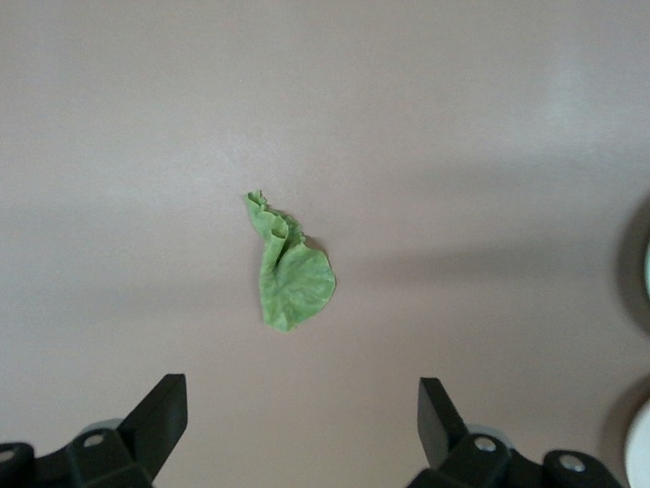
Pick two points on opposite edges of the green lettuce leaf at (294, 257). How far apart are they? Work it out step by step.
Physical size ≈ 6.3 cm
Edge pixels: (262, 262), (323, 253)
Size in the image = √((323 - 262)² + (262 - 253)²) = 62 px
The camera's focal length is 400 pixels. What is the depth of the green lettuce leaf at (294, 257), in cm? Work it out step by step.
Depth = focal length · physical size / size in the image = 400 · 6.3 / 62 = 40.6 cm
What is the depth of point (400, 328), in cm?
42.2
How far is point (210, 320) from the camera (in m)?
0.436
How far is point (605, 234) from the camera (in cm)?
38.9
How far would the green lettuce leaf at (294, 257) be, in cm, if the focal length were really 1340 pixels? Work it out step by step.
Depth = focal length · physical size / size in the image = 1340 · 6.3 / 62 = 136.2 cm
